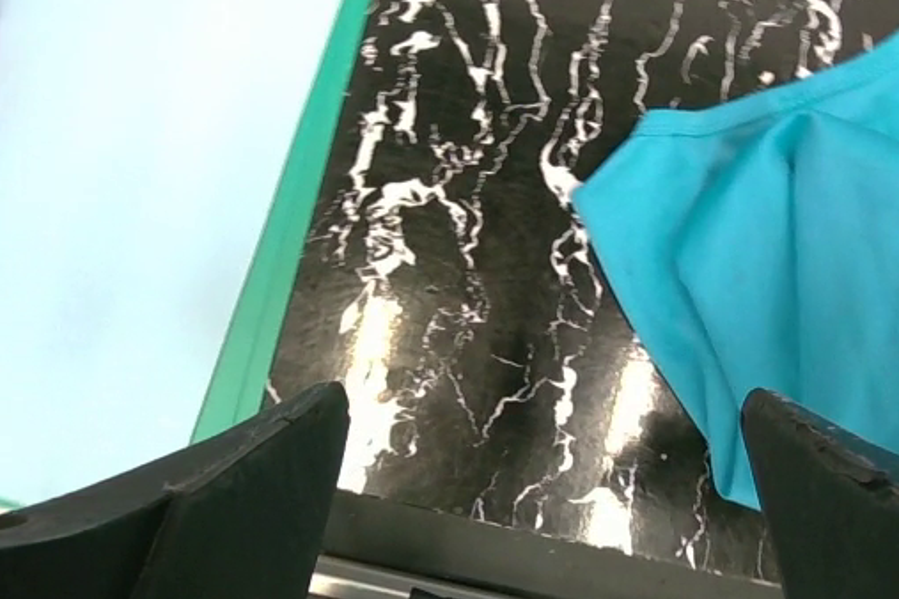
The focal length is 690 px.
[request] Robot self-check: advance 80 mm in gripper direction; still short of the black rail located at (694, 598)? (yes/no)
[reply] no
[request] Moving forward 350 mm along where it's aimed, does the hand stay short of the mint-green clipboard located at (126, 194)? (yes/no)
[reply] no
[request] Tell me the sideways offset of the black rail located at (694, 598) relative to the end effector. Tell me briefly.
[reply] Close to 74 mm right.
[request] How far do the fingertips need to slide left or right to match up with the mint-green clipboard located at (126, 194)? Tell me briefly.
[reply] Best guess: 207 mm left.
